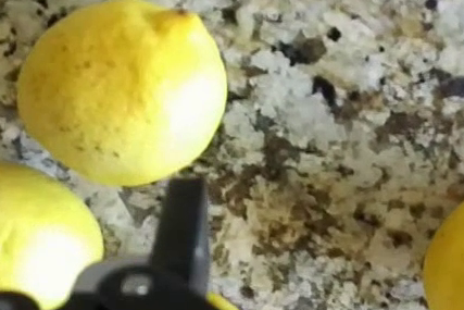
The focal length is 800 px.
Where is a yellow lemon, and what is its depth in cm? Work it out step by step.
Pixel: (122, 79)
Opposite edges: (23, 67), (220, 116)
Span in the image = sqrt((220 - 23)**2 + (116 - 67)**2) = 203 px
Physical span ~ 6.5 cm
Depth = focal length * physical span / span in the image = 800 * 6.5 / 203 = 25.6 cm
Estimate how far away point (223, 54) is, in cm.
29.6
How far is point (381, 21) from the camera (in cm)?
28.7
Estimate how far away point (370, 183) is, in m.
0.309
